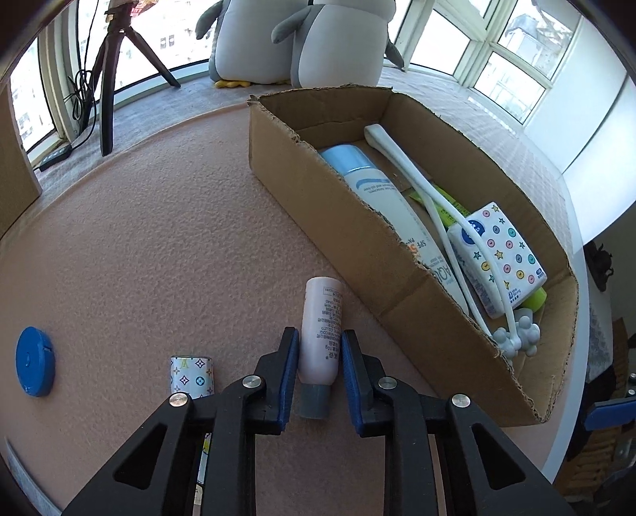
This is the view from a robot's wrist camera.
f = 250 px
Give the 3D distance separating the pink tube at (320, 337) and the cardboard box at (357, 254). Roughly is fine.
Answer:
Looks like 4 centimeters.
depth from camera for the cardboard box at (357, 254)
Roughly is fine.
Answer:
The depth is 12 centimeters.
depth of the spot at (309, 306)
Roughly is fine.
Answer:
It's roughly 12 centimeters from the lens.
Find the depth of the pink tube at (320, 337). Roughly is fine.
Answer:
The depth is 11 centimeters.
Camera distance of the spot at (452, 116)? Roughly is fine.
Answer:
40 centimeters.
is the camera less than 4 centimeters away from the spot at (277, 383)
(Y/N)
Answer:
N
